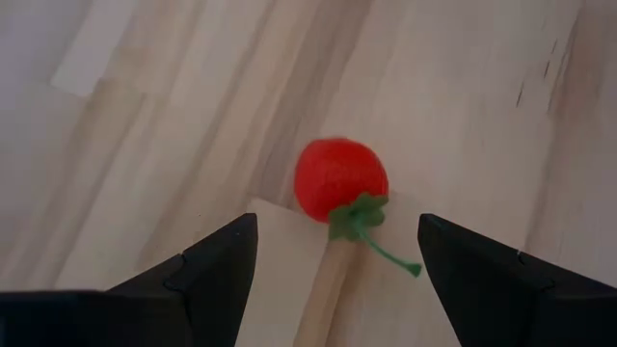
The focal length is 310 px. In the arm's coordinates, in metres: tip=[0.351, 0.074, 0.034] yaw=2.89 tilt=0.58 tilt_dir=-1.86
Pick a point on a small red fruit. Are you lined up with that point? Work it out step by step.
Small red fruit: pixel (339, 169)
Spot straight below the gripper: (333, 234)
Offset right in the image ≈ 0.001 m
Offset up in the image ≈ 0.024 m
Image right, in the arm's axes = (cos(yaw), sin(yaw)) = (cos(2.89), sin(2.89)) = (-0.969, 0.249)
Image up, in the arm's axes = (-sin(yaw), cos(yaw)) = (-0.249, -0.969)
Move = offset right · image right + offset up · image up = 0.001 · (-0.969, 0.249) + 0.024 · (-0.249, -0.969) = (-0.007, -0.023) m
Target = tip + move = (0.351, 0.074) + (-0.007, -0.023) = (0.344, 0.051) m
Distance to move = √((-0.007)² + (-0.023)²) = 0.024 m
Lined up (within 0.02 m)? 0.024 ≥ 0.02, so no
